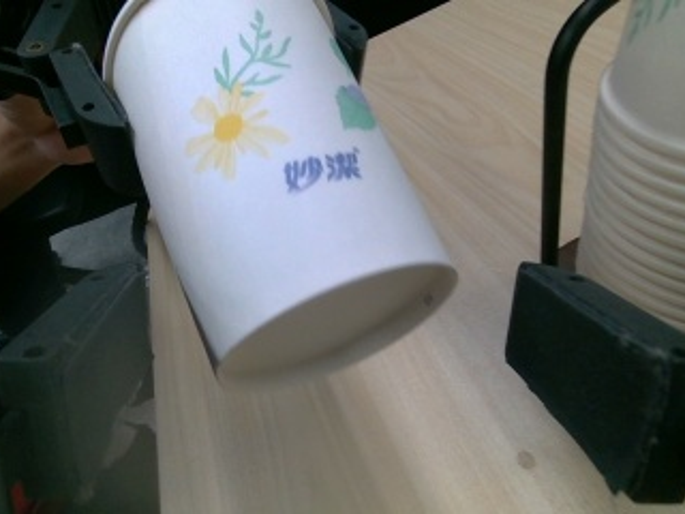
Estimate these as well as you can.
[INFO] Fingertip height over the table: 113 millimetres
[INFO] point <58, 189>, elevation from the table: 31 millimetres
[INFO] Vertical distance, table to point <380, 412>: 0 millimetres
